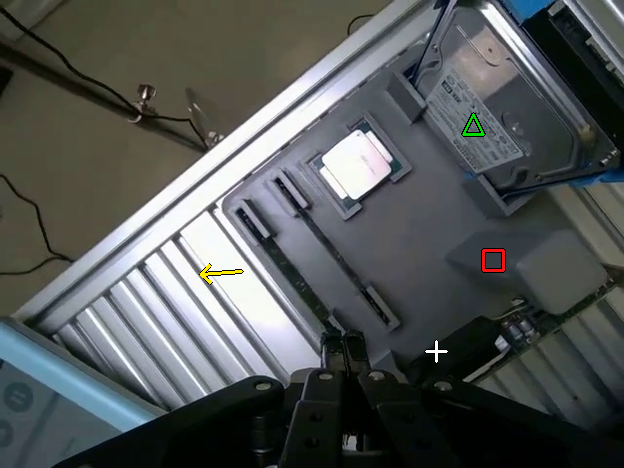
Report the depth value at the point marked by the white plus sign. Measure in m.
0.262 m

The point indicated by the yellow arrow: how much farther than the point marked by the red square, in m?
0.122 m

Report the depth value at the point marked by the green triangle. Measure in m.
0.223 m

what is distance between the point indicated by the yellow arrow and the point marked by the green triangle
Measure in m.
0.235 m

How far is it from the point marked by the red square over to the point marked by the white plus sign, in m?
0.089 m

